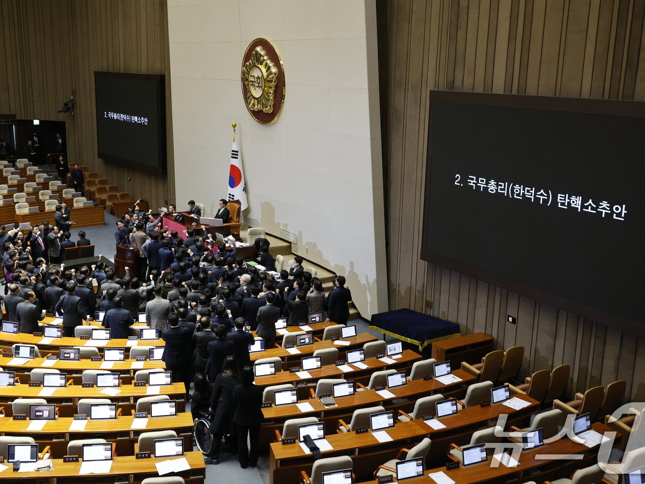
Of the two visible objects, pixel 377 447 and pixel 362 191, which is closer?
pixel 377 447

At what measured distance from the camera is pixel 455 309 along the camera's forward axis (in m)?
11.0

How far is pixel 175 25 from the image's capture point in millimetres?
17029

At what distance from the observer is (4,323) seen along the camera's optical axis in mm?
9778

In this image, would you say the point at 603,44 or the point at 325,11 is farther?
the point at 325,11

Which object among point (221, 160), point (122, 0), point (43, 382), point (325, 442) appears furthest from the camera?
point (122, 0)

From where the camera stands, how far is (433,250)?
11064 millimetres

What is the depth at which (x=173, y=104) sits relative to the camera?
17.6m

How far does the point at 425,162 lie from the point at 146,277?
6.53 metres

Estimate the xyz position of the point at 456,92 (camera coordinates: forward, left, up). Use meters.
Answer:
(10.20, -2.02, 2.26)

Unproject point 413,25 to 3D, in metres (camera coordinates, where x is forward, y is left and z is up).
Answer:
(11.19, -1.51, 3.60)

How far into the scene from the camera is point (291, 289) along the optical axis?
36.8ft

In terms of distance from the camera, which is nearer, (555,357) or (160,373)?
(160,373)

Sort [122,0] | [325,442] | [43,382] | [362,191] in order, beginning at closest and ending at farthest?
[325,442] → [43,382] → [362,191] → [122,0]

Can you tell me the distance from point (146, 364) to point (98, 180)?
1410cm

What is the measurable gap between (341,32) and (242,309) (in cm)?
521

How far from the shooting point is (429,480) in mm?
6044

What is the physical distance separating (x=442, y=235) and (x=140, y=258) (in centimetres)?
668

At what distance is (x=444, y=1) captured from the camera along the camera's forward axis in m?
10.5

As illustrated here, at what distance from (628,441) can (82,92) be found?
2030 centimetres

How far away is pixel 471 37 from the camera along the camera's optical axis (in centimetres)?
1018

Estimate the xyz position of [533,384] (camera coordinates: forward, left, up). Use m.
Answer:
(8.46, -2.66, -1.78)

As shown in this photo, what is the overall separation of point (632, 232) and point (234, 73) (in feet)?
33.0
